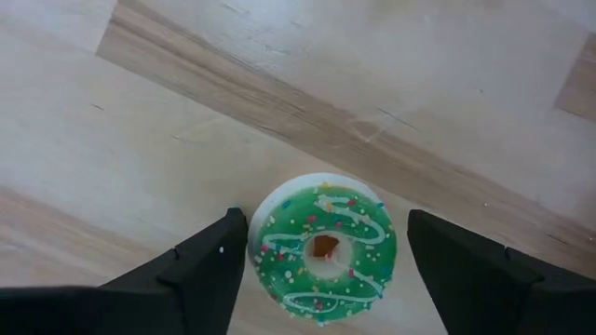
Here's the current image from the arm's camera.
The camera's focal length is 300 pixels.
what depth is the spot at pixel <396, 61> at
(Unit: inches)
about 3.9 inches
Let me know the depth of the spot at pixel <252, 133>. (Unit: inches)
about 3.9 inches
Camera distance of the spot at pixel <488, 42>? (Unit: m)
about 0.102 meters
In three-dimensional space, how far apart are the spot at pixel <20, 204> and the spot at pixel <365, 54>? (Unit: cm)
about 12.2 centimeters
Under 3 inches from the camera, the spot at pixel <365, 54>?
no
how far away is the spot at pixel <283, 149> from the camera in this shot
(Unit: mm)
about 101 millimeters
